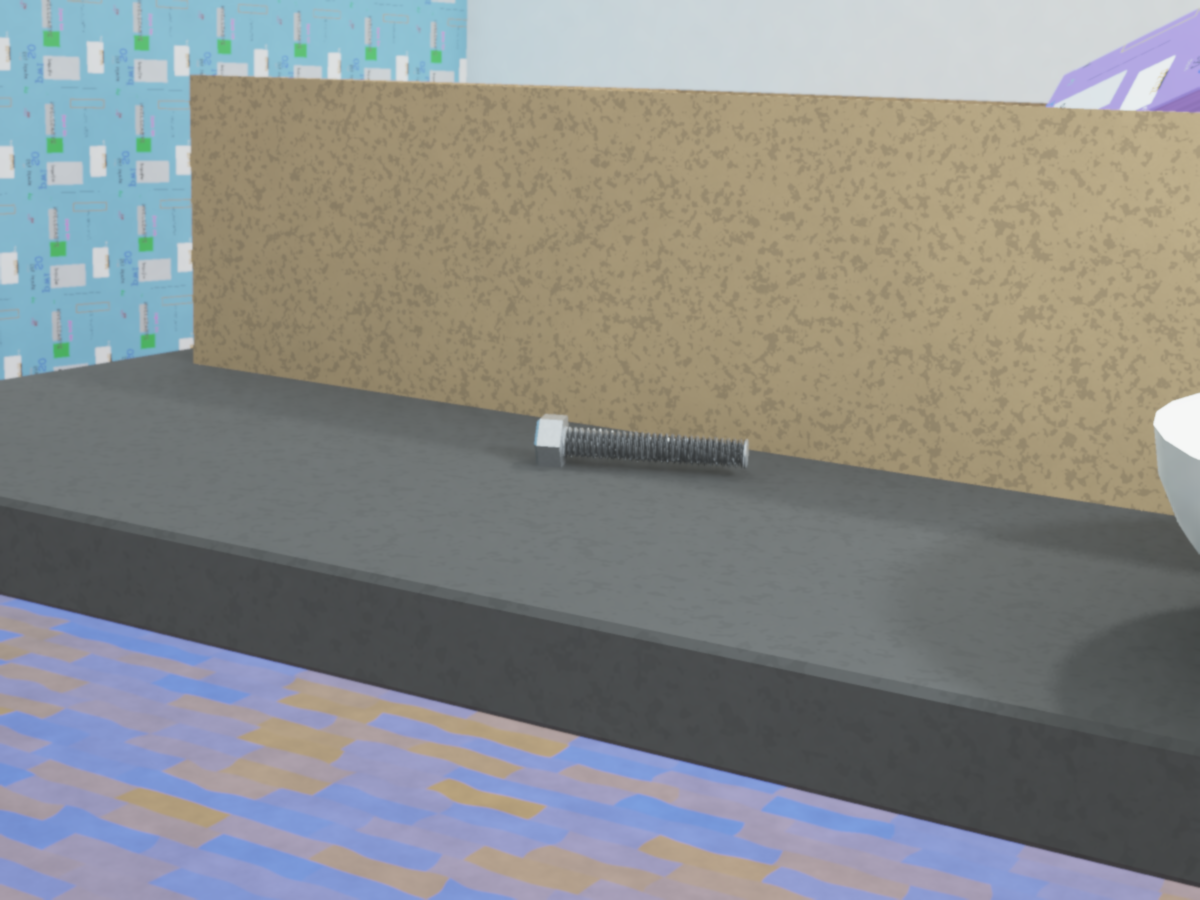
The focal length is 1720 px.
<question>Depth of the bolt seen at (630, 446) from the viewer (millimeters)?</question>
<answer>553 mm</answer>
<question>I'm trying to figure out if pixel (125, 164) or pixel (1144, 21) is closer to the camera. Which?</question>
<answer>pixel (1144, 21)</answer>
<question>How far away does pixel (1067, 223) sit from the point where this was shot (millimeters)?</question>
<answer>525 mm</answer>
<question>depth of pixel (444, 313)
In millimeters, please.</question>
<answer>655 mm</answer>
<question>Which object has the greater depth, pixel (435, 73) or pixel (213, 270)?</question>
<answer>pixel (435, 73)</answer>
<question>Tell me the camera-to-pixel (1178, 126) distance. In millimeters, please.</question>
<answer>503 mm</answer>
